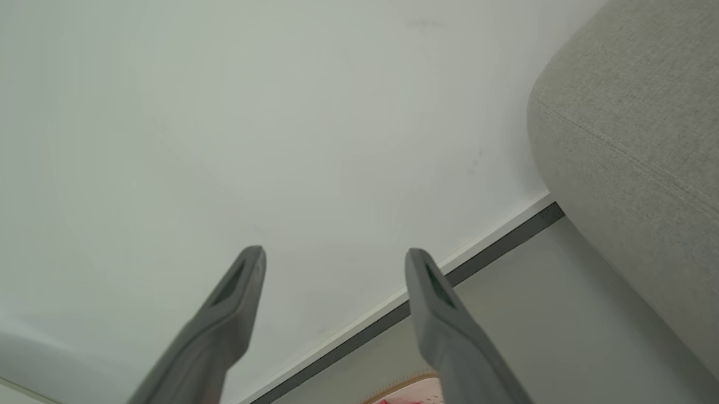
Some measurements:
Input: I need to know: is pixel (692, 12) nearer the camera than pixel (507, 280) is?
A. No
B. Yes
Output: B. Yes
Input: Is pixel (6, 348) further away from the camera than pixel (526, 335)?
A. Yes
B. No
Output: A. Yes
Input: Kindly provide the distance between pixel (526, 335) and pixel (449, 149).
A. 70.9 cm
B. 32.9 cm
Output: B. 32.9 cm
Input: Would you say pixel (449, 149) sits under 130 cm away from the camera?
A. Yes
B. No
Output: A. Yes
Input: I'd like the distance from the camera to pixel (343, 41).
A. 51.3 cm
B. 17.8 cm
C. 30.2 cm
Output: A. 51.3 cm
